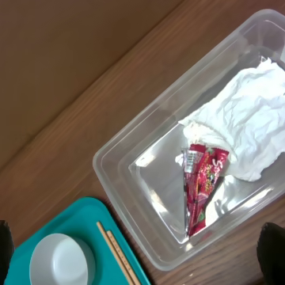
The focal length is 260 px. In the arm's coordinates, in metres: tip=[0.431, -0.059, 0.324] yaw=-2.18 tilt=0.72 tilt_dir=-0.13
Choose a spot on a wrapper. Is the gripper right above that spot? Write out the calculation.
Wrapper: at (201, 178)
Going straight down, the gripper lands at: (215, 203)
Offset right in the image ≈ -0.012 m
Offset up in the image ≈ 0.037 m
Image right, in the arm's axes = (cos(yaw), sin(yaw)) = (cos(-2.18), sin(-2.18)) = (-0.572, -0.820)
Image up, in the arm's axes = (-sin(yaw), cos(yaw)) = (0.820, -0.572)
Move = offset right * image right + offset up * image up = -0.012 * (-0.572, -0.820) + 0.037 * (0.820, -0.572) = (0.037, -0.011) m
Goal = tip + move = (0.431, -0.059) + (0.037, -0.011) = (0.468, -0.070) m
Length of the move = sqrt(0.037^2 + (-0.011)^2) = 0.039 m
Lined up (within 0.02 m)? 0.039 >= 0.02, so no
